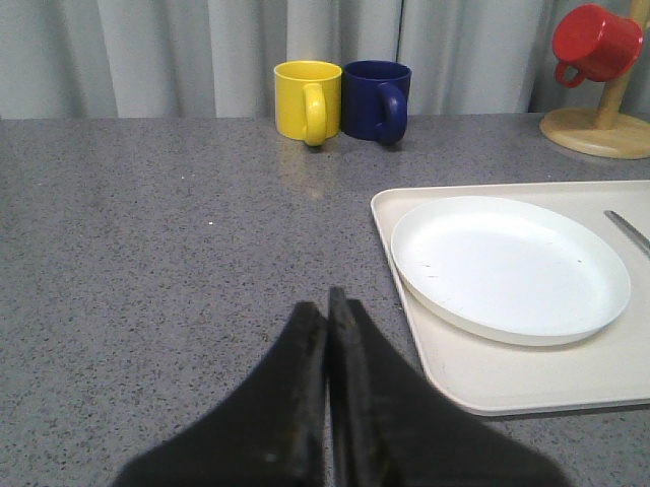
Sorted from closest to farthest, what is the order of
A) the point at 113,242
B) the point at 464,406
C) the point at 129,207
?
the point at 464,406, the point at 113,242, the point at 129,207

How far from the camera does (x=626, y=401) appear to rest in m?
0.307

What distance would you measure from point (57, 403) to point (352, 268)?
23.1 centimetres

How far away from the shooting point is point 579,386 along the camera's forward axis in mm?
323

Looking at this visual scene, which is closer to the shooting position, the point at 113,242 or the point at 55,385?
the point at 55,385

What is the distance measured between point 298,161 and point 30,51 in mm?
379

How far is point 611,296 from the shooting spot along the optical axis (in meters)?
0.384

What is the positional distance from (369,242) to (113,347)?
0.225 metres

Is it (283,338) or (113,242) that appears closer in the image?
(283,338)

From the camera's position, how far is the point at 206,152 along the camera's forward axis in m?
0.611

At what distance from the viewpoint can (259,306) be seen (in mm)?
381

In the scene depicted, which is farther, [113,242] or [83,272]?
[113,242]

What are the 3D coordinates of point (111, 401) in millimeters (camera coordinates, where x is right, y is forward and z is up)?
(-132, 310, -111)

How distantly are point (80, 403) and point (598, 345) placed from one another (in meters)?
0.345

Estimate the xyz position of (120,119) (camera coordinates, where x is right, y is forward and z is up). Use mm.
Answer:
(-285, 695, 141)

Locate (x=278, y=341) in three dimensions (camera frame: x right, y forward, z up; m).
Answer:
(-0.009, 0.100, -0.024)

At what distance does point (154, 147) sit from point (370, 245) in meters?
0.323

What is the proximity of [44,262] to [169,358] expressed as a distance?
0.168 m

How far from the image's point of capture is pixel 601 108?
2.124 feet

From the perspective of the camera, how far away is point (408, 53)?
67.3 centimetres

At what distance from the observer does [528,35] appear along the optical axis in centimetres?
66.8

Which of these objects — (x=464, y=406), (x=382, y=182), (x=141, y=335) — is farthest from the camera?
(x=382, y=182)

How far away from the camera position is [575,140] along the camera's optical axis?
62.9 centimetres
